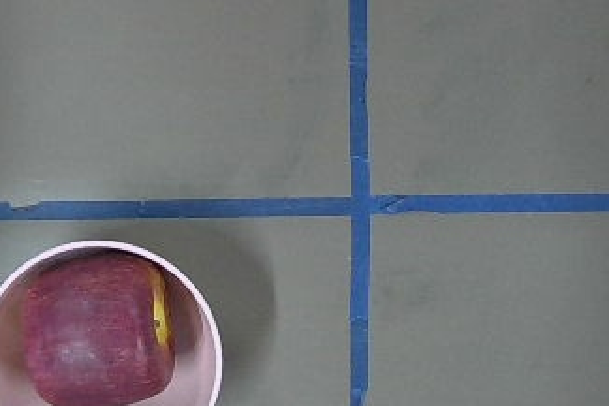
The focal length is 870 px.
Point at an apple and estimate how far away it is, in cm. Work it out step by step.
Position in the image: (96, 309)
Endpoints: (24, 337), (170, 323)
Apparent size = sqrt((170 - 24)^2 + (337 - 323)^2) = 147 px
Physical size: about 7.0 cm
Depth = focal length * physical size / apparent size = 870 * 7.0 / 147 = 41.4 cm
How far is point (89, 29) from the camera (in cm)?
46.2
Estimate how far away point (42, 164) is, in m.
0.467
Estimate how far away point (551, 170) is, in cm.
46.9
